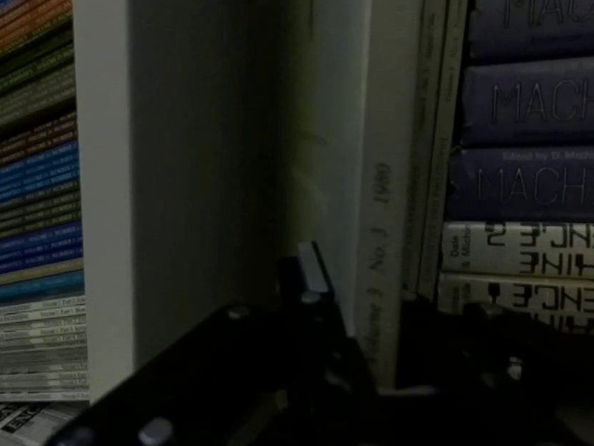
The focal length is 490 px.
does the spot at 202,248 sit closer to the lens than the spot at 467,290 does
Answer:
yes
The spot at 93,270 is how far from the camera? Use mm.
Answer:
180
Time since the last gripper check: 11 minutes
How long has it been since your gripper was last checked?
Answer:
11 minutes
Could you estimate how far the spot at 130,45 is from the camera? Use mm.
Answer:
157
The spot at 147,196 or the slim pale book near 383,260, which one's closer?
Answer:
slim pale book near 383,260
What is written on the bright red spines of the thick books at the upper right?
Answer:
Those thick books have dark purplish-blue spines rather than bright red ones, and the large lettering on them begins with "MACH".
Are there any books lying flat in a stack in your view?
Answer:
Yes, there are books stacked flat on both sides of the view.
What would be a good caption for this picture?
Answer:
A dark gripper reaches into a dim bookshelf beside upright volumes and stacked books.
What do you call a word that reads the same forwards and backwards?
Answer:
A palindrome
